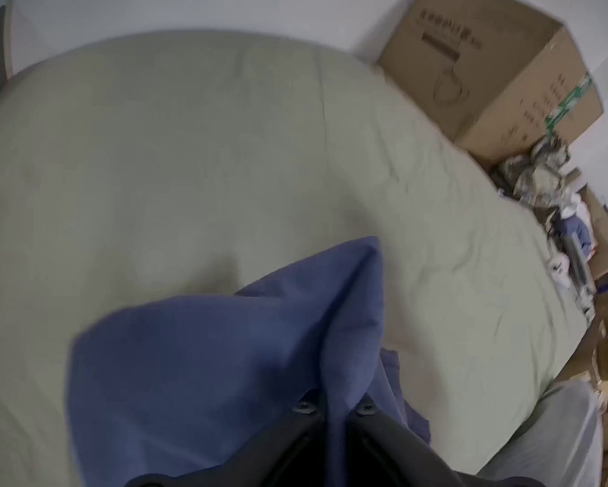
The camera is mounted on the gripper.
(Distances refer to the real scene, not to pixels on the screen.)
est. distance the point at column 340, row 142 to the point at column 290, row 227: 194 millimeters
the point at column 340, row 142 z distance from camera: 372 millimeters
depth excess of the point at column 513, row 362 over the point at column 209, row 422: 113 millimeters
